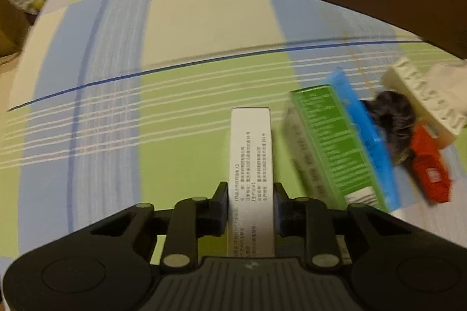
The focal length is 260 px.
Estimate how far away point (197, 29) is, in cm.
25.3
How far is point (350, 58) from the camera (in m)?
0.243
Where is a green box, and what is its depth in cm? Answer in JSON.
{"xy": [327, 145], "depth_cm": 13.9}
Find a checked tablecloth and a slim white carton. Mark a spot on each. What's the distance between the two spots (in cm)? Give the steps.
Checked tablecloth: pixel (197, 23), depth: about 25.7 cm
Slim white carton: pixel (251, 149), depth: about 14.2 cm
Gap across the image: about 13.8 cm
Depth gap = 25.7 - 14.2 = 11.5 cm
Total distance = sqrt(gap across the image^2 + depth gap^2) = sqrt(13.8^2 + 11.5^2) = 18.0 cm
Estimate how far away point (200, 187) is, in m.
0.184
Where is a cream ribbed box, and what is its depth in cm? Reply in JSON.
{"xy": [425, 101], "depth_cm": 17.3}
